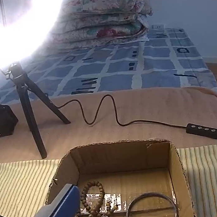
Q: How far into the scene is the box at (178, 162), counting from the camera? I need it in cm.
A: The box at (178, 162) lies at roughly 23.7 cm from the camera.
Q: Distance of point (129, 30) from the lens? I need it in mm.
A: From the lens, point (129, 30) is about 1035 mm away.
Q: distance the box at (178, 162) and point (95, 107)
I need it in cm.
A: Straight-line distance, the box at (178, 162) to point (95, 107): 31.5 cm.
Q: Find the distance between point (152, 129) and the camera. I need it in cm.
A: Point (152, 129) is at a depth of 39.7 cm.
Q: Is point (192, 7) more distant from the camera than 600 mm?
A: yes
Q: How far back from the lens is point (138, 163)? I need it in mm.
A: Seen from the camera, point (138, 163) lies at a depth of 297 mm.
